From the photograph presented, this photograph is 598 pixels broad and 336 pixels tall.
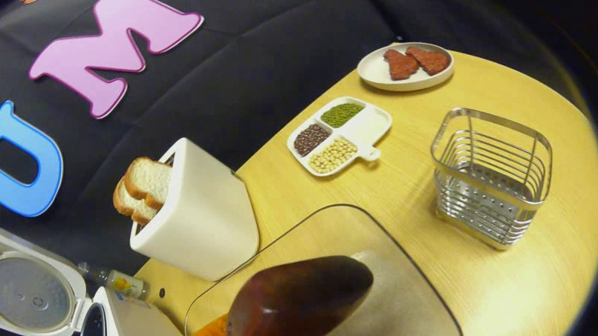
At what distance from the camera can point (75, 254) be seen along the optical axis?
40.8cm

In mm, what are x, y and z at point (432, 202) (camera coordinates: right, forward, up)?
(156, 242, -36)

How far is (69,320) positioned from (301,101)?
2.786ft

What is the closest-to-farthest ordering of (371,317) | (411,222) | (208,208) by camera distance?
(371,317), (411,222), (208,208)

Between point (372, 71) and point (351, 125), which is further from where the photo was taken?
point (372, 71)

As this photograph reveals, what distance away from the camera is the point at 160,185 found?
294mm

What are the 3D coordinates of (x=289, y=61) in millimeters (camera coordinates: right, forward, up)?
(-11, 600, 334)

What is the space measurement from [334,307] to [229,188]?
34.4 centimetres

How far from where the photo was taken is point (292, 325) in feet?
0.180

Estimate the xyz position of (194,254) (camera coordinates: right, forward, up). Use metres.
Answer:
(-0.141, 0.281, -0.133)

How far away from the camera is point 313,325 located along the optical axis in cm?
5.7

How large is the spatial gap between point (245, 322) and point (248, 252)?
283 millimetres

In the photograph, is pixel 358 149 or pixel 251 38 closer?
pixel 358 149

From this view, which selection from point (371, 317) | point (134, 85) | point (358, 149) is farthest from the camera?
point (134, 85)

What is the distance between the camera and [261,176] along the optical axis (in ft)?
1.534

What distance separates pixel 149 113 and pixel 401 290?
2.026 feet

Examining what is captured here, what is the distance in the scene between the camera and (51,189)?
14.20 inches

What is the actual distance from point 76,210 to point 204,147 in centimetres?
41.2

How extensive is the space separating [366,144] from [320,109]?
16.3 centimetres

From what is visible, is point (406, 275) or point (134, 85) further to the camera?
point (134, 85)

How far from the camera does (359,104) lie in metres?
0.417

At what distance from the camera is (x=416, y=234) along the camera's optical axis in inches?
9.03

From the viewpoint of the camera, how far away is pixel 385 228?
257 mm
